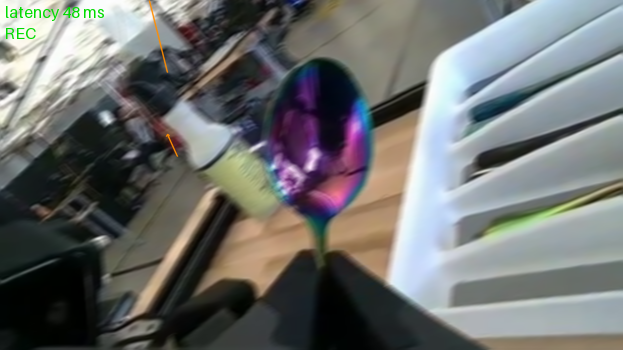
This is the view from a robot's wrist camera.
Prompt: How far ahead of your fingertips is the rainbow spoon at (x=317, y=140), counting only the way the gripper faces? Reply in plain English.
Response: Looking down the gripper's axis, the fingertips are behind the rainbow spoon at (x=317, y=140) by 0.9 cm.

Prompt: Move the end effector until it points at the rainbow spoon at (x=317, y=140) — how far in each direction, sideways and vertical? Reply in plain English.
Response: To line the gripper up with the rainbow spoon at (x=317, y=140), it should move 0.2 cm left and 3.3 cm up.

